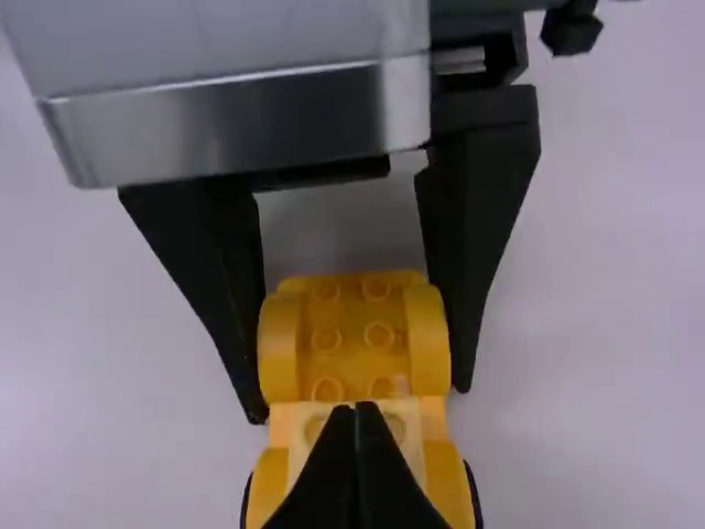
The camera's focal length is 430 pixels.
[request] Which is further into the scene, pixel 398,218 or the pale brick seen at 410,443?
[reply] pixel 398,218
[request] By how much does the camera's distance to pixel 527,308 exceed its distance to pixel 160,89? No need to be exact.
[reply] around 9 centimetres
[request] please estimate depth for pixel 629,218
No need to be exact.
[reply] around 17 centimetres
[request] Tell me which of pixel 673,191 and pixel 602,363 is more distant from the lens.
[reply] pixel 673,191
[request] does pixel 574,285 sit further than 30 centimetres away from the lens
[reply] no
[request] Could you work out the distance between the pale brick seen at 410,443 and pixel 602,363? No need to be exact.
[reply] around 8 centimetres
